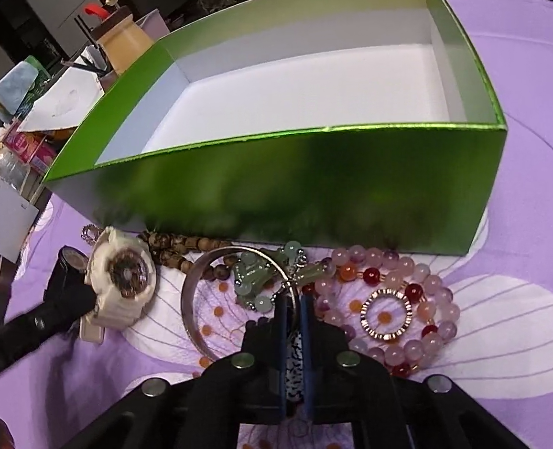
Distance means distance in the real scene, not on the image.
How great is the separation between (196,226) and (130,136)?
162 mm

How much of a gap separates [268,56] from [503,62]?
0.222 meters

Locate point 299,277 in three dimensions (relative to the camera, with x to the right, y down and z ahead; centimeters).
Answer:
(1.0, 2.4, 13.3)

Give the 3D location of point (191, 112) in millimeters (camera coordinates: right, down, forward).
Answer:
(-86, -112, 271)

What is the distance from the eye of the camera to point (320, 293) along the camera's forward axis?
0.423ft

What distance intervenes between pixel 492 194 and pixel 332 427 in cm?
13.2

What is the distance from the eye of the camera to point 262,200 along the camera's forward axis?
0.116m

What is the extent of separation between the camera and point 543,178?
10.8 cm

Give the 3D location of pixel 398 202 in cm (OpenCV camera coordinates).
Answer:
(4.1, -0.7, 9.2)

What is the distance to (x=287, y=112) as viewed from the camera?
208mm

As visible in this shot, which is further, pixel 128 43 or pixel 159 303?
pixel 128 43

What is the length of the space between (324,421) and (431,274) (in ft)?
0.264

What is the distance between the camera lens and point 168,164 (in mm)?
110

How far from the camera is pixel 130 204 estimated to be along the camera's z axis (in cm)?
16.1

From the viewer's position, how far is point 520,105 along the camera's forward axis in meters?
0.135

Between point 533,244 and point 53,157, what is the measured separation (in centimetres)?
58.3

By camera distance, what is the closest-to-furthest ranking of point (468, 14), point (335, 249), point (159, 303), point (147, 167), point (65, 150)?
1. point (147, 167)
2. point (335, 249)
3. point (159, 303)
4. point (65, 150)
5. point (468, 14)

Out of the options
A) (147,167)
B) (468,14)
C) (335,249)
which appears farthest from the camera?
(468,14)

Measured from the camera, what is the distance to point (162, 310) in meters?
0.160

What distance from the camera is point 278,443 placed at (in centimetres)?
9.9

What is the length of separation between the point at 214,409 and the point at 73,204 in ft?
0.704

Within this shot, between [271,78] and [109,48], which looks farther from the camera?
[109,48]

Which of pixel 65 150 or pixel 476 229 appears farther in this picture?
pixel 65 150
